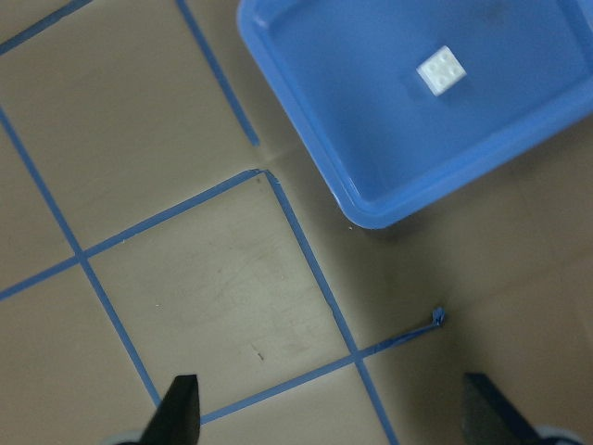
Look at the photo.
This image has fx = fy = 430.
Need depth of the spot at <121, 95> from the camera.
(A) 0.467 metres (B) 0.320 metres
A
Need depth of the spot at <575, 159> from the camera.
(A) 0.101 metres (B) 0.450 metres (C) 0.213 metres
B
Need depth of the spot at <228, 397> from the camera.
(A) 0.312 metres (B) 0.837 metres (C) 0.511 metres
C
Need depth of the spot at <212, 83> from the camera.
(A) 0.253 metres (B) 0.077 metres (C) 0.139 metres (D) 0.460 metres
D
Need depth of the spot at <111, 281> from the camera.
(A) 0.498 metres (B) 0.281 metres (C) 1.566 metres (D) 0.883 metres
A
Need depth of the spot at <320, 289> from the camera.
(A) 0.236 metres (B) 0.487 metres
B
